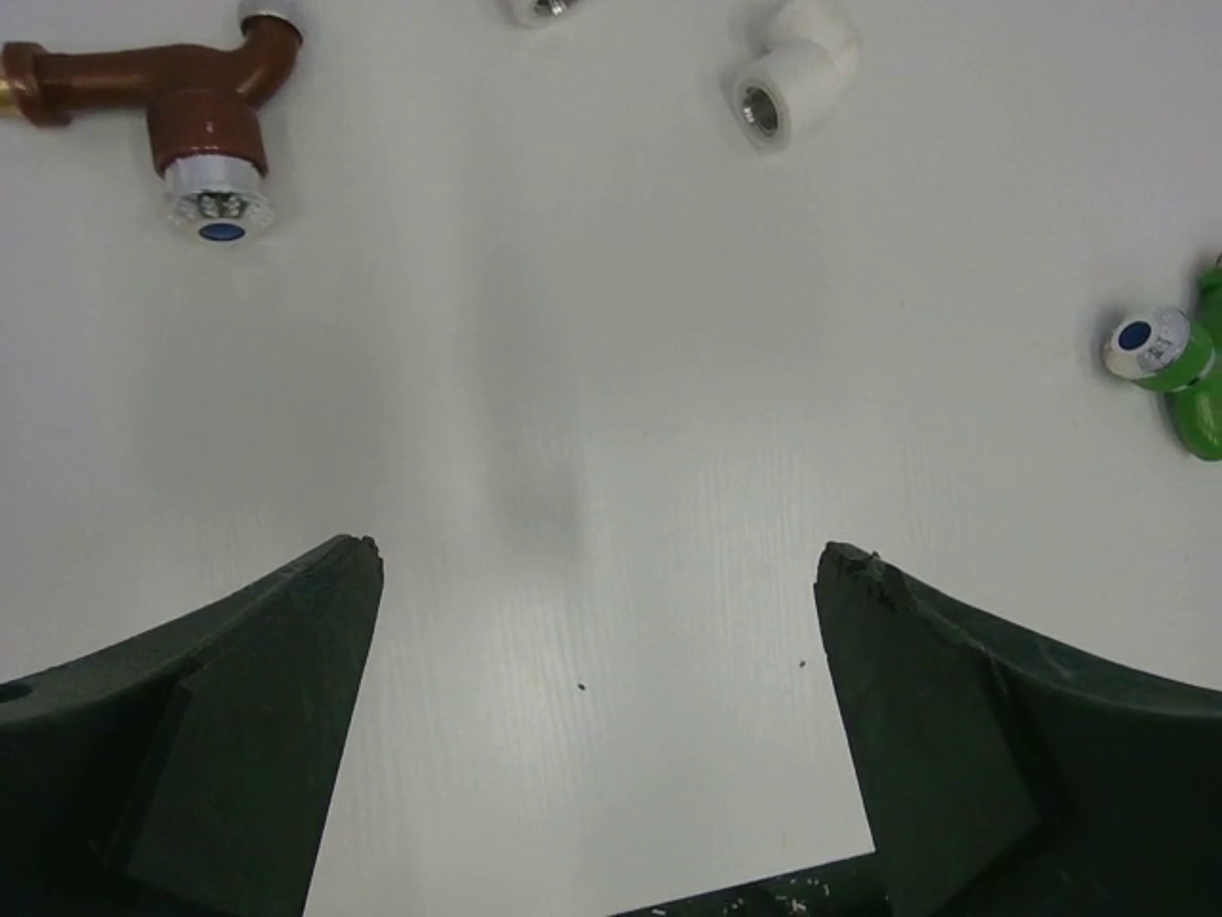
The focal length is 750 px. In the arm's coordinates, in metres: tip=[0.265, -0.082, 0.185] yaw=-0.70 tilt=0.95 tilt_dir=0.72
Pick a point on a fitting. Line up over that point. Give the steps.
Fitting: pixel (197, 94)
Spot straight below the gripper: (513, 526)
Error right in the image ≈ -0.114 m
Error up in the image ≈ 0.151 m
Image right, in the arm's axes = (cos(yaw), sin(yaw)) = (cos(-0.70), sin(-0.70)) = (0.765, -0.644)
Image up, in the arm's axes = (-sin(yaw), cos(yaw)) = (0.644, 0.765)
Move = error right * image right + error up * image up = -0.114 * (0.765, -0.644) + 0.151 * (0.644, 0.765) = (0.010, 0.189) m
Target = tip + move = (0.265, -0.082) + (0.010, 0.189) = (0.275, 0.107) m
Distance to move = sqrt(0.010^2 + 0.189^2) = 0.189 m
Lined up already (within 0.02 m)? 0.189 >= 0.02, so no
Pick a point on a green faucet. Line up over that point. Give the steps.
Green faucet: pixel (1165, 352)
Spot straight below the gripper: (513, 526)
Error right in the image ≈ 0.303 m
Error up in the image ≈ 0.083 m
Image right, in the arm's axes = (cos(yaw), sin(yaw)) = (cos(-0.70), sin(-0.70)) = (0.765, -0.644)
Image up, in the arm's axes = (-sin(yaw), cos(yaw)) = (0.644, 0.765)
Move = error right * image right + error up * image up = 0.303 * (0.765, -0.644) + 0.083 * (0.644, 0.765) = (0.285, -0.132) m
Target = tip + move = (0.265, -0.082) + (0.285, -0.132) = (0.550, -0.214) m
Distance to move = sqrt(0.285^2 + (-0.132)^2) = 0.314 m
Lined up already (within 0.02 m)? 0.314 >= 0.02, so no
